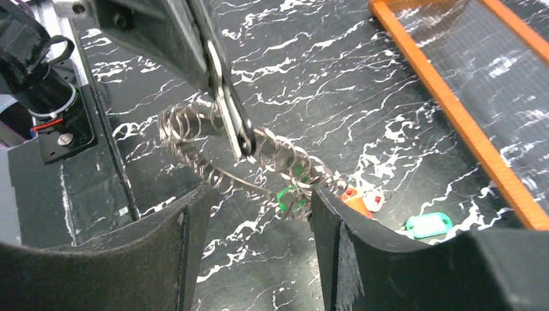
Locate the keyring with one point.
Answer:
(283,157)

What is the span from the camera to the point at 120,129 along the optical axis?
38.7 centimetres

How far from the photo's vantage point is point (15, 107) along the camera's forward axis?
434 millimetres

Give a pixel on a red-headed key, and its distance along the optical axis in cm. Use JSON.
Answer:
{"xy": [355, 199], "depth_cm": 30.5}

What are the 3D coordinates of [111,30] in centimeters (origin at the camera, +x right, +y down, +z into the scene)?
(-8.9, -7.0, 15.1)

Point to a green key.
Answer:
[286,195]

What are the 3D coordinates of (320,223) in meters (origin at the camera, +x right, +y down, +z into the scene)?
(0.019, 0.027, 0.119)

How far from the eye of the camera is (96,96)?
423 millimetres

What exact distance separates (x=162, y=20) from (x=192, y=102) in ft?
0.926

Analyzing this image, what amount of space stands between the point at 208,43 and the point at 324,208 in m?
0.088

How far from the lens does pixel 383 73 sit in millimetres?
406

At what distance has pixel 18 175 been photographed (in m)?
0.361

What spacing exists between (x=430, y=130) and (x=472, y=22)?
0.237 meters

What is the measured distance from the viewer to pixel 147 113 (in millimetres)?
399

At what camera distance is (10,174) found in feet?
1.191

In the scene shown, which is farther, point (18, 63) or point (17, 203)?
point (17, 203)

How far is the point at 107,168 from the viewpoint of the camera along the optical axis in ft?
1.185

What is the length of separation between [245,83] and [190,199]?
323mm

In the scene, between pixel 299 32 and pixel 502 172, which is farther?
pixel 299 32
